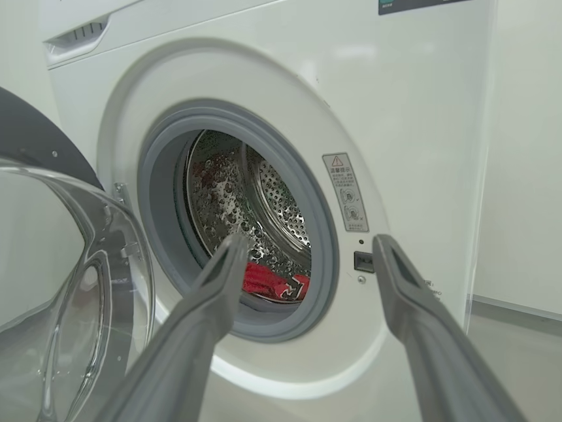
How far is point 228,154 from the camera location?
2.160ft

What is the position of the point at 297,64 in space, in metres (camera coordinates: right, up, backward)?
(0.013, 0.119, -0.260)

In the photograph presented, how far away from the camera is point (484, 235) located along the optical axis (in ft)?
2.44

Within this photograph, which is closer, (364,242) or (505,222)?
(364,242)

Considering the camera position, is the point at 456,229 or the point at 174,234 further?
the point at 174,234

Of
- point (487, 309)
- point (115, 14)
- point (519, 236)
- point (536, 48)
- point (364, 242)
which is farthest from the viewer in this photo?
point (487, 309)

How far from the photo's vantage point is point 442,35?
200 millimetres

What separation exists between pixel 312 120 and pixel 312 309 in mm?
207

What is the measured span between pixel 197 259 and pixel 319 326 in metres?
0.25

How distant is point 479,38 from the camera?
0.623 ft

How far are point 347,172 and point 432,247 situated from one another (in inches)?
3.74

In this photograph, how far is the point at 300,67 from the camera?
0.26 metres

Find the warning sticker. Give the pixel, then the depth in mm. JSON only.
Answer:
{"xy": [346, 192], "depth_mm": 293}

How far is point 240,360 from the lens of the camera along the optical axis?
486 millimetres

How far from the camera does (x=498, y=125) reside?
0.65m

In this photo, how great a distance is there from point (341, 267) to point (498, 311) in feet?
2.61

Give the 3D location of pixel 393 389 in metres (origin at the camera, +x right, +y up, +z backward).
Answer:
(0.114, -0.183, -0.319)

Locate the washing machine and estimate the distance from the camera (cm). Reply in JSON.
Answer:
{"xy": [402, 110], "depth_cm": 22.8}

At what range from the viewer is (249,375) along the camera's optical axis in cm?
47.8
